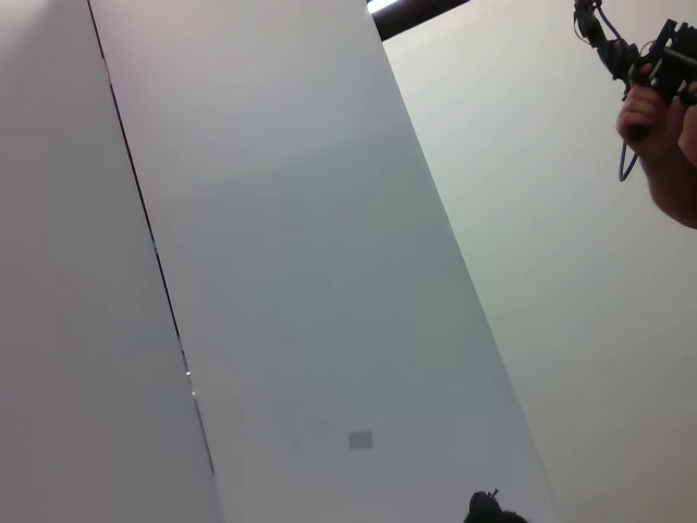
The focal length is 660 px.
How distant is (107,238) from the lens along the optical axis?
0.868 m

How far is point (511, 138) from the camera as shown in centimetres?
216.4

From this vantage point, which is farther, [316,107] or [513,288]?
[513,288]

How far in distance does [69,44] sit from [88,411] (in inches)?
20.87

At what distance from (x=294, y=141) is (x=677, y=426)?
60.34 inches

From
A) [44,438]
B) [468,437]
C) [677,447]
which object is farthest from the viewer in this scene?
[677,447]

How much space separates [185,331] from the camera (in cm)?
92.8

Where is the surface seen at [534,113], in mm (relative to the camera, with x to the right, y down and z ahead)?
(623, -488, 2158)

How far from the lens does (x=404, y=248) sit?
869 mm

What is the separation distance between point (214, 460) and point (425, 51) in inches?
70.93

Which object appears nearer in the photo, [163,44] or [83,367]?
[83,367]

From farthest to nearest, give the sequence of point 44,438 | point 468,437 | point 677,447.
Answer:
point 677,447 > point 468,437 > point 44,438

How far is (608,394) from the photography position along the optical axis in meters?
1.953

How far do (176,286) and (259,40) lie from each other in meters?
0.371

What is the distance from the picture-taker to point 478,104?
2215mm

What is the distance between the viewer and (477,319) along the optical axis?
835 millimetres

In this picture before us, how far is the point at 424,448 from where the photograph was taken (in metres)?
0.827

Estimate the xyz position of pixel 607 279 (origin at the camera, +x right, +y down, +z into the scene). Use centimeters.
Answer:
(79.8, 4.5, 200.6)

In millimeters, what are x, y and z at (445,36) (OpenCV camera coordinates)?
(361, -787, 2303)

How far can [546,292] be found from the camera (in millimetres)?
2047

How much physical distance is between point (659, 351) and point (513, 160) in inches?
28.41

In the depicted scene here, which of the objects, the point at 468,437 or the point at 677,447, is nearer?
the point at 468,437

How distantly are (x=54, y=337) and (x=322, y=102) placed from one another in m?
0.461
